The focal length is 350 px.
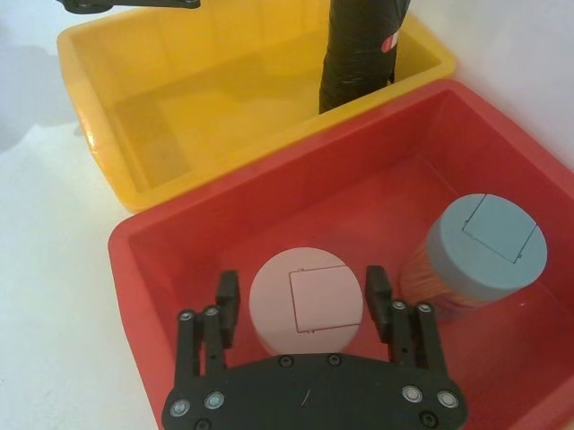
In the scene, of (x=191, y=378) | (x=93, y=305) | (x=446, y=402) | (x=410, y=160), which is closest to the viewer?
(x=446, y=402)

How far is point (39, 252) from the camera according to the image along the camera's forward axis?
9.96 inches

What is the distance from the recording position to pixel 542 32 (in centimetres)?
19.6

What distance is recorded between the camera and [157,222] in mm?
185

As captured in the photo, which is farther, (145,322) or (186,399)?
(145,322)

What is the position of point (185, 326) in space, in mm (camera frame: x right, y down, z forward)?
(-43, 46, 146)

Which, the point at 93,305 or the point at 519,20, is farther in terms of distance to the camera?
the point at 93,305

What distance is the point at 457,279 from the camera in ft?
0.537

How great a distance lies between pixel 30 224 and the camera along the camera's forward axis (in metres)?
0.263

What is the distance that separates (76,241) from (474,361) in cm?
28.1

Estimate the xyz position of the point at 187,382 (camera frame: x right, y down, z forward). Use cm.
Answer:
(-3.2, 5.4, 11.1)

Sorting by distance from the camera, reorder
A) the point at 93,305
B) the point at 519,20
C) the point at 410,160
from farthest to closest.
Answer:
1. the point at 410,160
2. the point at 93,305
3. the point at 519,20

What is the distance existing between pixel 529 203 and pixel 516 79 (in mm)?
79

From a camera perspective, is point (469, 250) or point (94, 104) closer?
point (469, 250)

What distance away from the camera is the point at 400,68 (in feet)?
0.873

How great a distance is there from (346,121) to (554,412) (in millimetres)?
172

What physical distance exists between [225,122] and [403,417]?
263 millimetres

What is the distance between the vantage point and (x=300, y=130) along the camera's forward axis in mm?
214

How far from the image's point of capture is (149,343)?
6.11 inches

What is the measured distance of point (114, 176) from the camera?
199mm

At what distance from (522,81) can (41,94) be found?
38.5 centimetres

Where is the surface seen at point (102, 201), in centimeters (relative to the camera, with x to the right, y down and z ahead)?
(-14.2, -1.0, 26.8)
